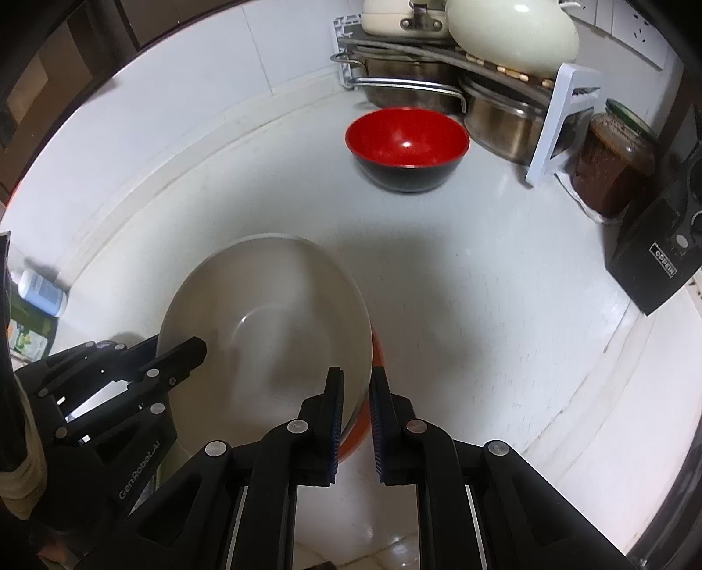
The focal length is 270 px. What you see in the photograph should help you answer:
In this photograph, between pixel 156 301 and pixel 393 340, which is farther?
pixel 156 301

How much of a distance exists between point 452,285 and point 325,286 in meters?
0.118

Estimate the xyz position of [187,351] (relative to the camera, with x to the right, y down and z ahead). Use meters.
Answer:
(-0.093, 0.028, 0.131)

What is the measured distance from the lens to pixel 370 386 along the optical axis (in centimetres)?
10.4

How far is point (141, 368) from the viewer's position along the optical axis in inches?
4.08

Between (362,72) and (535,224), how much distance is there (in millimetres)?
344

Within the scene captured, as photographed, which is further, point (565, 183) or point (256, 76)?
point (256, 76)

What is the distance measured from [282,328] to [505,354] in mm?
166

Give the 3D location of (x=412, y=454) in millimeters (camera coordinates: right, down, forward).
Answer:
(17, 45, 69)

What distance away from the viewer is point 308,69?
0.350 m

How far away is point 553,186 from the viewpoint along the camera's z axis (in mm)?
252

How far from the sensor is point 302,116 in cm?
37.9

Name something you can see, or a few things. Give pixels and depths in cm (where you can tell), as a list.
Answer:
- orange dish (363, 421)
- large beige bowl (263, 324): 17.1 cm
- jar (614, 166)
- cream kettle (513, 32)

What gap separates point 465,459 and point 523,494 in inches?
0.88

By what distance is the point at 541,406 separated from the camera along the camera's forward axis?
16.3 centimetres

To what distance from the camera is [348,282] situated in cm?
12.5

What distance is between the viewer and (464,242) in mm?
231

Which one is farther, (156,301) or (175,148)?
(175,148)
